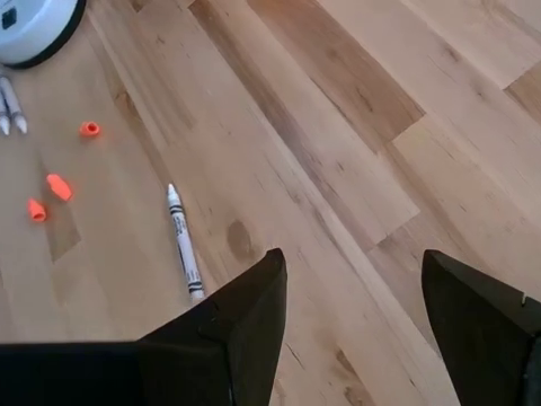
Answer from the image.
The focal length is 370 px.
### Sideways, where's the orange cap at x=60, y=186 compared to the fingertips?
A: left: 0.24m B: right: 0.24m
A: left: 0.24m

### If we only count the gripper's forward direction, how far is the orange cap at x=60, y=186 from the fingertips?
A: 0.06m B: 0.11m C: 0.20m
C: 0.20m

